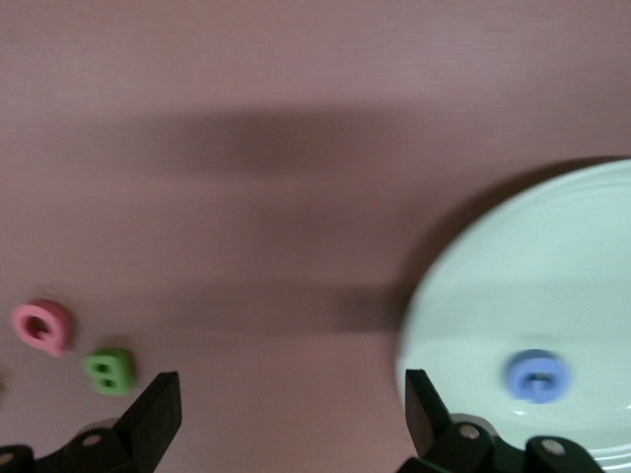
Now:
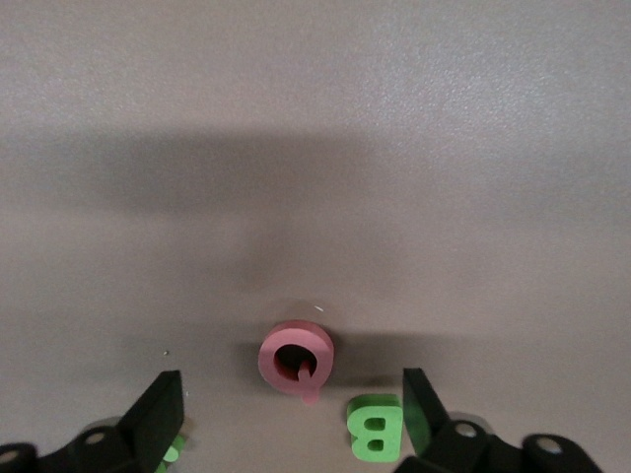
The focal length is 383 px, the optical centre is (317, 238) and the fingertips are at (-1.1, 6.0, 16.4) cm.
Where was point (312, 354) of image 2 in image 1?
[45, 322]
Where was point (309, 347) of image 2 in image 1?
[41, 317]
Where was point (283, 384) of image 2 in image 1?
[31, 341]
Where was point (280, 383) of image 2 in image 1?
[28, 340]
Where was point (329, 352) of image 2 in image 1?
[57, 322]
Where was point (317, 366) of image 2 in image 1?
[52, 330]
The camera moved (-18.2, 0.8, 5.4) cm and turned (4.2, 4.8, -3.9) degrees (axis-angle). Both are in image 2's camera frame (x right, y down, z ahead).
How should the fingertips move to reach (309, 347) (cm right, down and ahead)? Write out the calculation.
In image 1: (41, 317)
Lens distortion: small
Without the rotation = (41, 317) rotated by (-4.2, -4.8, 3.9) degrees = (-23, 331)
Shift in x = -23 - 309 = -332 px
Pixels from centre = -23 - 317 = -340 px
Depth = (focal length · move right - pixels from centre · move ahead) / shift = (383 · (-18.2) - (-340) · 5.4) / (-332) = (-6970.6 - (-1836)) / (-332) = -5134.6 / (-332) = 15.5 cm
Right of the camera = (x - centre x) · depth / focal length = (309 - 317) · 15.5 / 383 = -0.3 cm
Down from the camera = (y - centre y) · depth / focal length = (347 - 238) · 15.5 / 383 = 4.4 cm
From the fingertips = (right, down, depth) - fingertips = (-0.3, 4.4, 15.5) - (-1.1, 6.0, 16.4) = (0.8, -1.6, -0.9) cm
Would the fingertips close on that exact spot? maybe
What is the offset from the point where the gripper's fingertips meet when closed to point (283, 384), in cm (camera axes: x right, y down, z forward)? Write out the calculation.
In image 1: (31, 341)
Lens distortion: small
Without the rotation = (31, 341) rotated by (-4.2, -4.8, 3.9) degrees = (-38, 358)
Shift in x = -38 - 283 = -321 px
Pixels from centre = -38 - 317 = -355 px
Depth = (focal length · move right - pixels from centre · move ahead) / shift = (383 · (-18.2) - (-355) · 5.4) / (-321) = (-6970.6 - (-1917)) / (-321) = -5053.6 / (-321) = 15.7 cm
Right of the camera = (x - centre x) · depth / focal length = (283 - 317) · 15.7 / 383 = -1.4 cm
Down from the camera = (y - centre y) · depth / focal length = (384 - 238) · 15.7 / 383 = 6.0 cm
From the fingertips = (right, down, depth) - fingertips = (-1.4, 6.0, 15.7) - (-1.1, 6.0, 16.4) = (-0.3, 0.0, -0.7) cm
Would the fingertips close on that exact spot? yes
